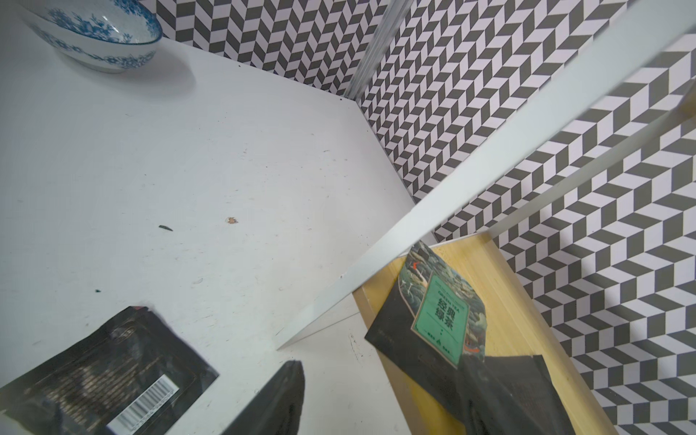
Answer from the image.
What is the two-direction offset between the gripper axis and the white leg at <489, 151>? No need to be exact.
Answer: Right 4 cm, up 7 cm
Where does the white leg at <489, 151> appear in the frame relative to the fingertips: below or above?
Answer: Above
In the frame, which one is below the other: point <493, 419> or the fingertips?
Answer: Point <493, 419>
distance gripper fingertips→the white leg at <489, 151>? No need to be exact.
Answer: About 9 cm
